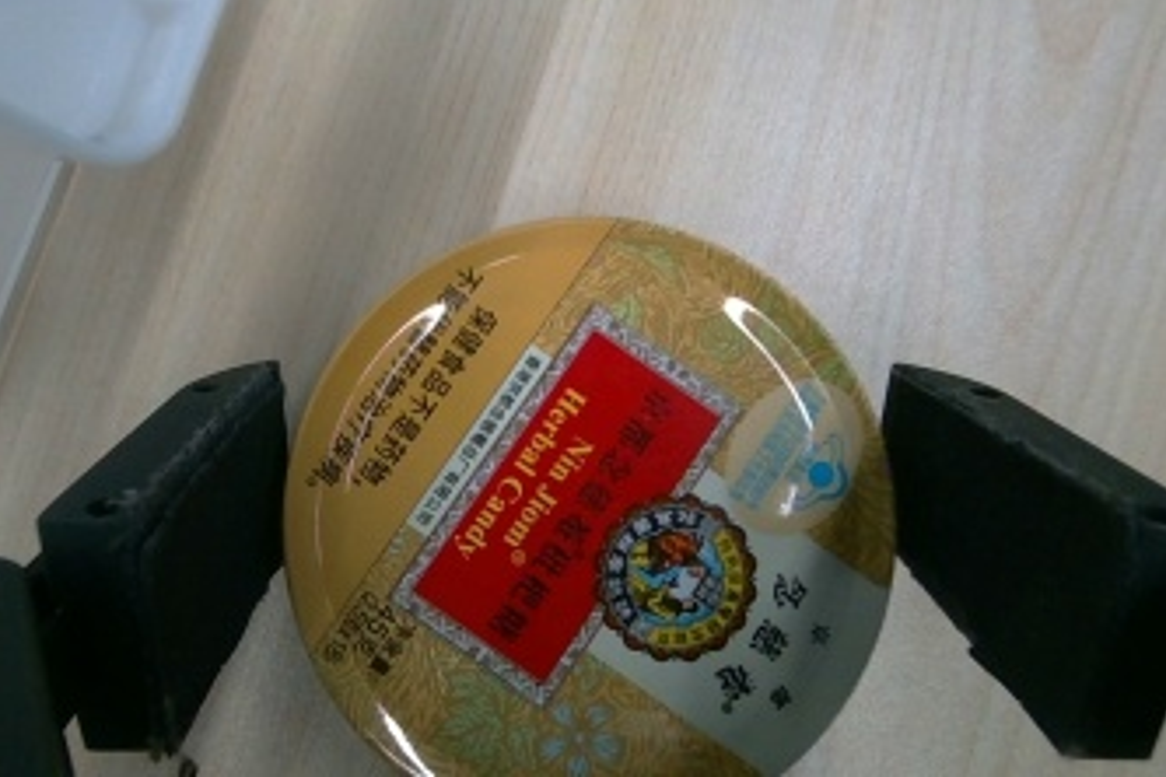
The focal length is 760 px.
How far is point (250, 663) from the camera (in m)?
0.11
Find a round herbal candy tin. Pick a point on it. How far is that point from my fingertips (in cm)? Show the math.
Where the fingertips would meet: at (579, 407), depth ≈ 11.4 cm
Round herbal candy tin: at (590, 488), depth ≈ 8.7 cm
Ahead = object depth − fingertip depth = 8.7 − 11.4 = -2.7 cm
Right of the fingertips ≈ -0.1 cm
Down from the fingertips ≈ 0.7 cm
Straight-line distance = √(ahead² + right² + down²) = √((-2.7)² + (-0.1)² + 0.7²) = 2.8 cm
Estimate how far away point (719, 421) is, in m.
0.09
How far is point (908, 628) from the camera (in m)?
0.11
